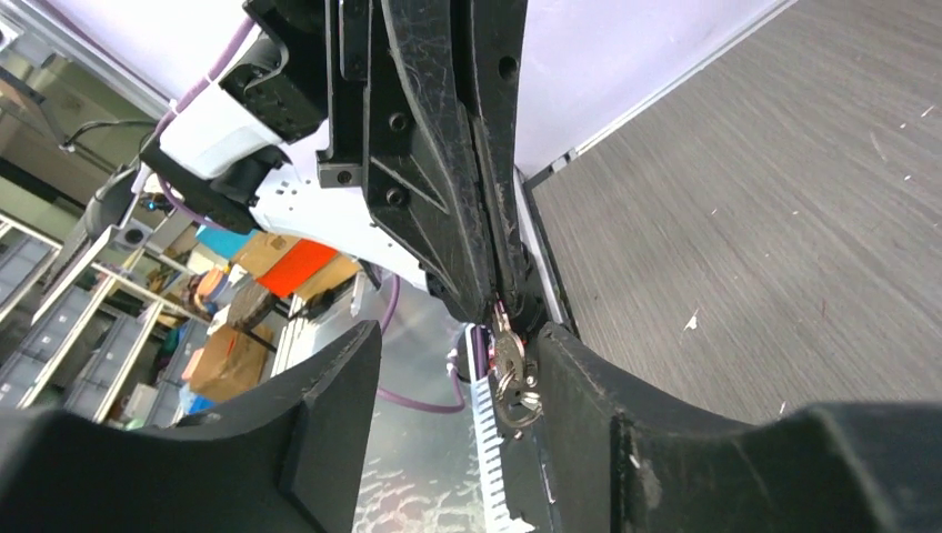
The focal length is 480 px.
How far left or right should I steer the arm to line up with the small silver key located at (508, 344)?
1.6 centimeters to the right
